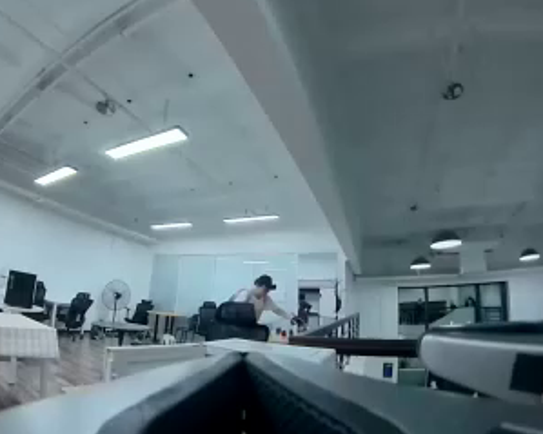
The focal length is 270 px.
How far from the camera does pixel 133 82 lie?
2.442 meters

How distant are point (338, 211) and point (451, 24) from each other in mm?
1931

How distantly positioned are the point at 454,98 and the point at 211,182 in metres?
3.429

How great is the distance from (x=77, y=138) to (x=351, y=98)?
348.1cm

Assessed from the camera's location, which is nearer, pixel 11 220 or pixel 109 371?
pixel 109 371

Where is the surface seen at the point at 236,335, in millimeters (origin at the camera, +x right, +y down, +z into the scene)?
(-250, 901, 1970)

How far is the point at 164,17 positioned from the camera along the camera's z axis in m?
1.852

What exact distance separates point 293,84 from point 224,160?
106.52 inches

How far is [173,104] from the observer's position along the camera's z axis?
9.101ft

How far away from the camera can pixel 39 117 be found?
8.663 feet

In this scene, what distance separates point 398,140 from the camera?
2797mm

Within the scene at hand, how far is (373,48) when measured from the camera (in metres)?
1.892

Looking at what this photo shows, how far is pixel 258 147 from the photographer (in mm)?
3516

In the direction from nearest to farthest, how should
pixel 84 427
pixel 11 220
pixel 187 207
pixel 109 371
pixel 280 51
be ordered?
pixel 84 427, pixel 109 371, pixel 280 51, pixel 11 220, pixel 187 207

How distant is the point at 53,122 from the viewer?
9.103 ft

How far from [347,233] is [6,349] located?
3.728 m

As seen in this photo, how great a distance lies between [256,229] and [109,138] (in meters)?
3.176

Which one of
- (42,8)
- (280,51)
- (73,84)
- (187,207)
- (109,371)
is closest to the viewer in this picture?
(109,371)

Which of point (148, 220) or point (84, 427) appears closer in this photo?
point (84, 427)

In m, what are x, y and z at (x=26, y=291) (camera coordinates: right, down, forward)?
(-3.008, 0.942, 2.549)

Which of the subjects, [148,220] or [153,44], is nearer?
[153,44]

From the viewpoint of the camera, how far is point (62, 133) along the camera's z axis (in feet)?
9.834

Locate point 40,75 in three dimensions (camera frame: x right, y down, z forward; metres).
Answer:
(-2.355, -1.506, 2.072)
